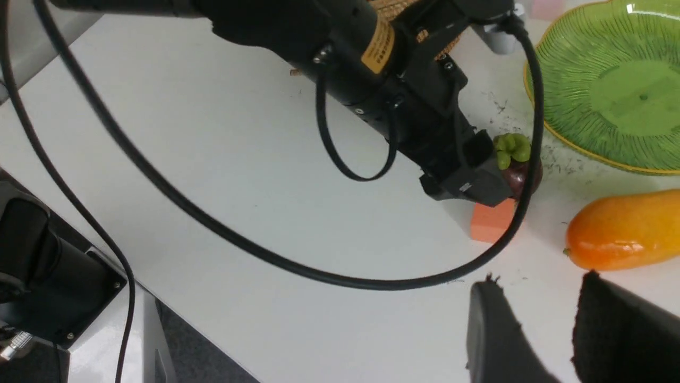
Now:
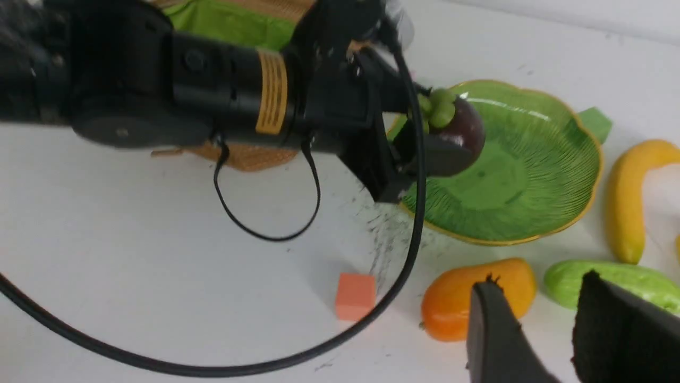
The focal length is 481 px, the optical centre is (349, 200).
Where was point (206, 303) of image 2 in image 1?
[343, 216]
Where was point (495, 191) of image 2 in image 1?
[660, 116]
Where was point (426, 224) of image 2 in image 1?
[576, 149]
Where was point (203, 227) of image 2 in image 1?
[339, 145]
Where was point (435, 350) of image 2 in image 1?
[577, 279]
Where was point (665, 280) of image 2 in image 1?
out of view
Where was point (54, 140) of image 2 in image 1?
[204, 60]
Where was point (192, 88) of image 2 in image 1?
moved
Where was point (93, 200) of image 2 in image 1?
[240, 117]
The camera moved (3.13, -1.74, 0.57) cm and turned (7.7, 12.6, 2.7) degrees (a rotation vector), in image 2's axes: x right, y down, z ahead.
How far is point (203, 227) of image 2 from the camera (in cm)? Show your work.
Match in image 1: (339, 145)
Lens distortion: small
Without the rotation = (339, 145) rotated by (-7.7, -12.6, -2.7) degrees = (230, 213)
Parallax in x = 230 − 203 = 27 px
Pixels from centre = 230 − 349 = -119 px
Depth = (focal length × move right − pixels from centre × move ahead) ÷ parallax = (481 × 3.13 − (-119) × 0.57) ÷ 27 = (1505.53 − (-67.83)) ÷ 27 = 1573.36 ÷ 27 = 58.3 cm
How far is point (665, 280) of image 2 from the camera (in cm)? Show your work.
Match in image 1: out of view, so can't triangulate
Depth by eye ≈ 44.0 cm
